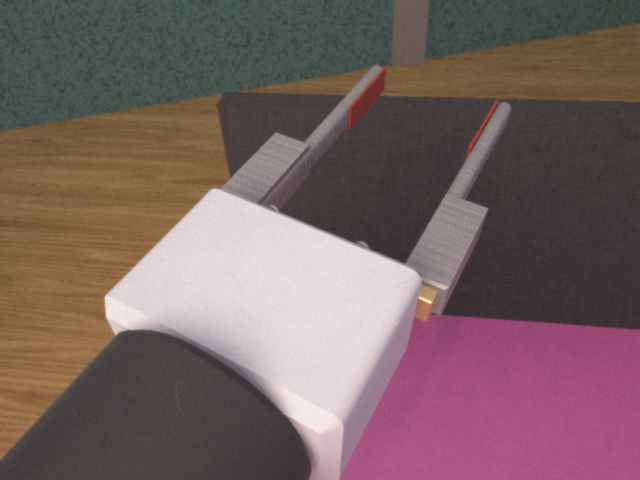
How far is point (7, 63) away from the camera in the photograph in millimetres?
1952

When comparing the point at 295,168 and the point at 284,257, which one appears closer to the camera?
the point at 284,257

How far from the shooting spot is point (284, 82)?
7.521ft

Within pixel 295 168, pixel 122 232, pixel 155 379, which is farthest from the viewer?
pixel 122 232

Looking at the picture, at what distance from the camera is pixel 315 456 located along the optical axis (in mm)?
150

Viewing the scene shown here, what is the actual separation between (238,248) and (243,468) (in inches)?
2.64

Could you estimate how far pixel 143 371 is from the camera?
132 millimetres

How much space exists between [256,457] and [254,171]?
0.388 feet

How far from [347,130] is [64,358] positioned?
3.672 ft

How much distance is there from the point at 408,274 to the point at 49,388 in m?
1.250

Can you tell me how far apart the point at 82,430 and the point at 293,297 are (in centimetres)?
6.3

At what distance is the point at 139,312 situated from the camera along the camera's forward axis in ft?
0.510

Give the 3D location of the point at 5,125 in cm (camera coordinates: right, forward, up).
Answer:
(-118.7, 208.4, 43.2)

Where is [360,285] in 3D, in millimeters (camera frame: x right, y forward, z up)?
(12, 162, -13)

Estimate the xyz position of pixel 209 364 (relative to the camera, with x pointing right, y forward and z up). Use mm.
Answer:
(-27, 133, -30)

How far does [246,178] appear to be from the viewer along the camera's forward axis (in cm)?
21.5

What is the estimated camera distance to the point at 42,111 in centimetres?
209.0

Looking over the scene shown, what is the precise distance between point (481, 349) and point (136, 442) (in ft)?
1.301

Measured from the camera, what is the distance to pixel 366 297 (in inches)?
6.25

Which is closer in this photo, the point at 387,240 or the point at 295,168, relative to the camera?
the point at 295,168

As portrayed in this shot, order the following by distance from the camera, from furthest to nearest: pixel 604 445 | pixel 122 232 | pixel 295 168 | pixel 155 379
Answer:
pixel 122 232 → pixel 604 445 → pixel 295 168 → pixel 155 379

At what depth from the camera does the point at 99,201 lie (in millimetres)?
1722
